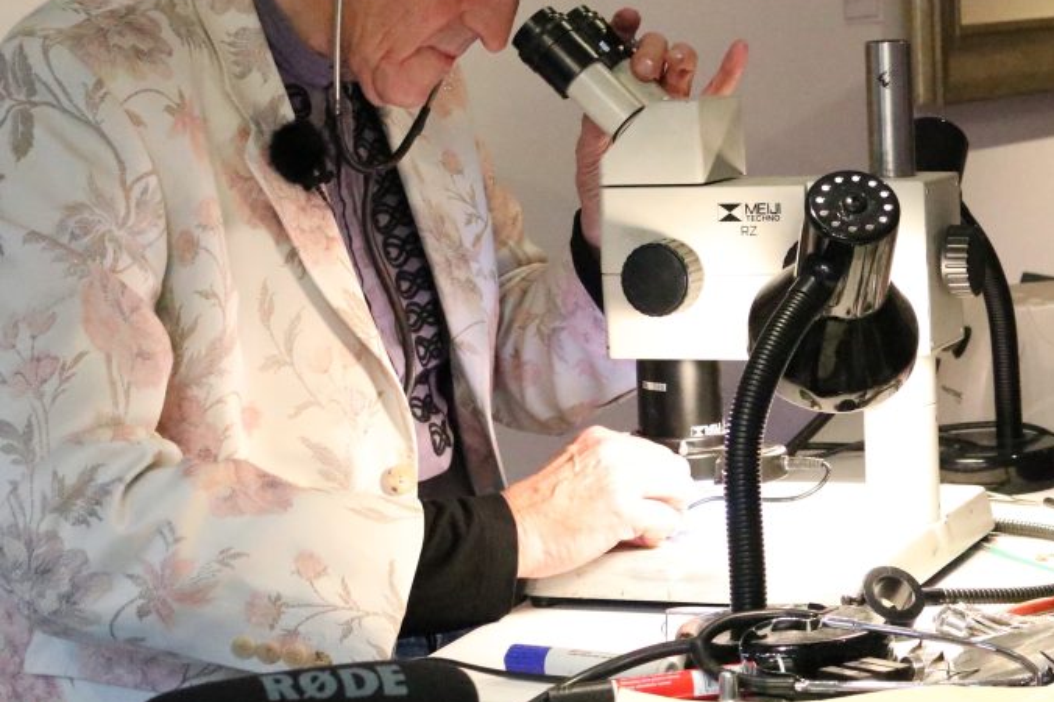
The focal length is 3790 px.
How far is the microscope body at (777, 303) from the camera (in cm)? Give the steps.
Edge pixels: (577, 6), (766, 604)
Physical size across the view ≈ 36.2 cm
Size in the image = √((766 − 577)² + (604 − 6)²) = 627 px
Depth = focal length × physical size / size in the image = 3790 × 36.2 / 627 = 218.8 cm
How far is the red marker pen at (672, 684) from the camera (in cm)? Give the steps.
Edge pixels: (615, 683), (718, 686)
Physical size across the view ≈ 5.4 cm
Size in the image = √((718 − 615)² + (686 − 683)²) = 103 px
Depth = focal length × physical size / size in the image = 3790 × 5.4 / 103 = 198.7 cm
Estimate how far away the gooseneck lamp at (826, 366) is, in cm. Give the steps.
Edge pixels: (900, 206), (729, 568)
Physical size across the view ≈ 21.3 cm
Size in the image = √((900 − 729)² + (568 − 206)²) = 400 px
Depth = focal length × physical size / size in the image = 3790 × 21.3 / 400 = 201.8 cm
